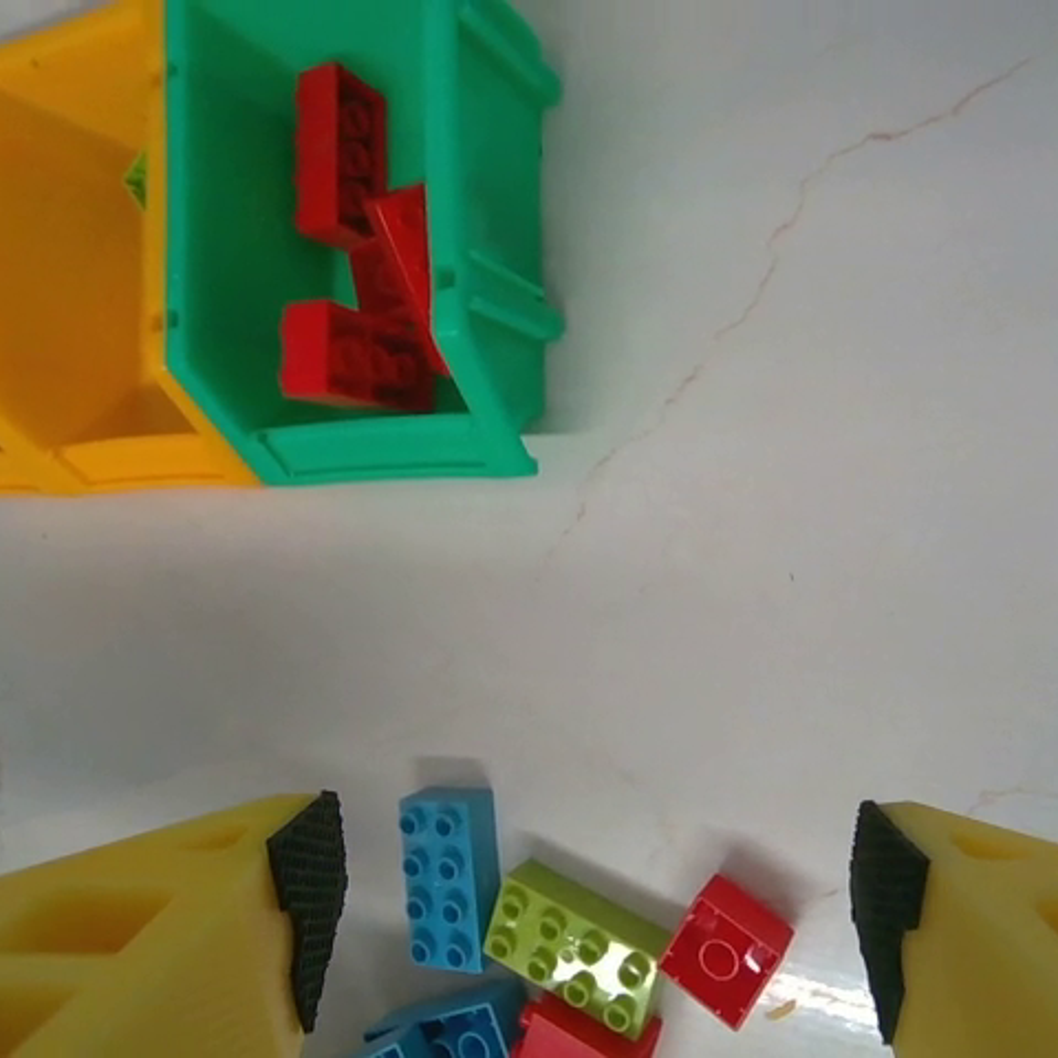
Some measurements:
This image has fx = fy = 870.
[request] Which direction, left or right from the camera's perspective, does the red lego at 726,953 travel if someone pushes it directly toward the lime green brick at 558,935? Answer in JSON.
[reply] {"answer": "left"}
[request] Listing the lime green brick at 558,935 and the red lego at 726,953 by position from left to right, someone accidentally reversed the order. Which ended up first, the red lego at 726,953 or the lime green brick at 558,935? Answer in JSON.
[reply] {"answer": "the red lego"}
